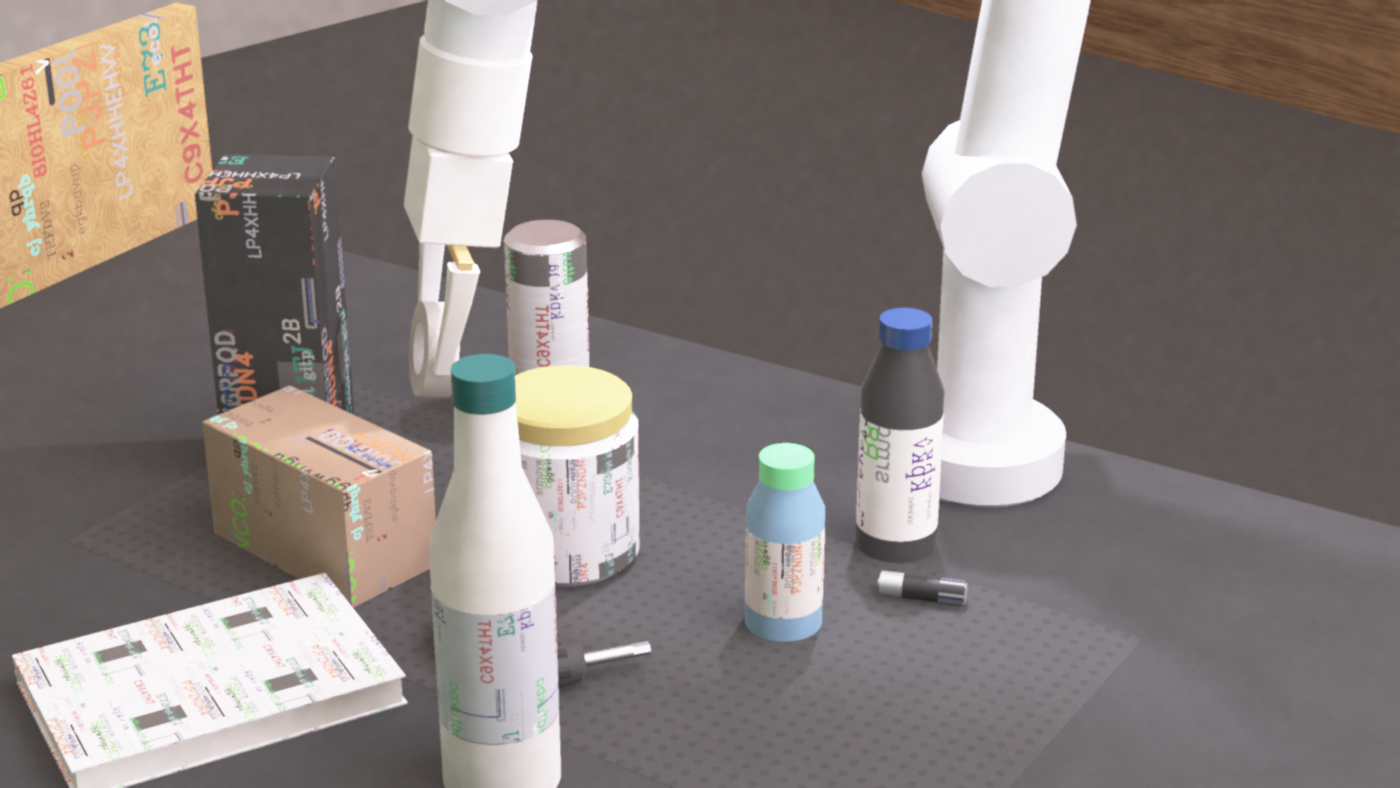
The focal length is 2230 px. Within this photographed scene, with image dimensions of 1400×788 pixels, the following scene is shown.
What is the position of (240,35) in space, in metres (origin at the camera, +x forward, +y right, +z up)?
(4.545, -0.938, 0.732)

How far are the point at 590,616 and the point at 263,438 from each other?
0.22 m

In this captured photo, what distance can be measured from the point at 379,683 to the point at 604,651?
0.12 meters

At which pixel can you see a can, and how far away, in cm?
[546,295], 143.2 cm

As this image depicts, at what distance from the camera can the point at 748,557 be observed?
4.077 feet

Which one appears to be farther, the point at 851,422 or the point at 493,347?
the point at 493,347

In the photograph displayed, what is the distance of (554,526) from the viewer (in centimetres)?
127.9

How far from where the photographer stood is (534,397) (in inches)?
50.59

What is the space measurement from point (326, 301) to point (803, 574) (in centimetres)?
35.7

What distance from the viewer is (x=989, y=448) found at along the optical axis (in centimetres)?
138.6

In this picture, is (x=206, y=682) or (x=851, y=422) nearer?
(x=206, y=682)

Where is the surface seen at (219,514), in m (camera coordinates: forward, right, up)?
(1.347, -0.291, -0.073)

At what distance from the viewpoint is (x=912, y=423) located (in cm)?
128.7

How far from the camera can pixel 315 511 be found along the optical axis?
1.27 metres

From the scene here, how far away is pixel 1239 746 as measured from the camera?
116.1 cm

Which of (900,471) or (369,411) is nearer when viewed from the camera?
(900,471)

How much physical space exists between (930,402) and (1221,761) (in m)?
0.27

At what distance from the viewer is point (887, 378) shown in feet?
4.21
